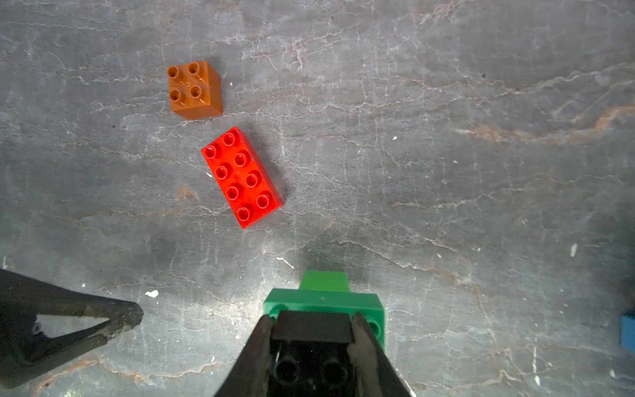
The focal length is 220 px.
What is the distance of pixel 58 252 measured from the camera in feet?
0.641

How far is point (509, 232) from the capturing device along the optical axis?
0.528 feet

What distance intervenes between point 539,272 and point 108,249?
34.0 centimetres

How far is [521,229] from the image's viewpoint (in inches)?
6.31

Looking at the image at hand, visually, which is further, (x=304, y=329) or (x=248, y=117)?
(x=248, y=117)

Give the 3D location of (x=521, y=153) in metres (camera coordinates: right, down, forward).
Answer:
(0.153, -0.030, 0.161)

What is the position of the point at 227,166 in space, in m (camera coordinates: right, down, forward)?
(-0.060, -0.021, 0.160)

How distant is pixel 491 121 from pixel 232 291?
9.14 inches

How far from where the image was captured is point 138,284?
7.39 inches

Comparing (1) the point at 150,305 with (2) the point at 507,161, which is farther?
(1) the point at 150,305

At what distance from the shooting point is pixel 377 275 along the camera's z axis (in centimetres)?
16.9

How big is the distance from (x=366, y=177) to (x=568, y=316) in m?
0.167

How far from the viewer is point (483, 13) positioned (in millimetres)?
165

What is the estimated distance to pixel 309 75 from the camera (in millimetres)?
177

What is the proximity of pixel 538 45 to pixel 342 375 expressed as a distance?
23.8cm

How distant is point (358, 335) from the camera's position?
80 millimetres

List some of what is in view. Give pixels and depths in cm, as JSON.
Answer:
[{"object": "black brick", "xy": [313, 328], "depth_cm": 8.7}, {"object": "green brick", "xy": [322, 298], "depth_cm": 11.4}, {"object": "orange brick", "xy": [194, 89], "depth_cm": 16.5}, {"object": "red brick", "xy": [242, 177], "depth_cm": 16.2}]
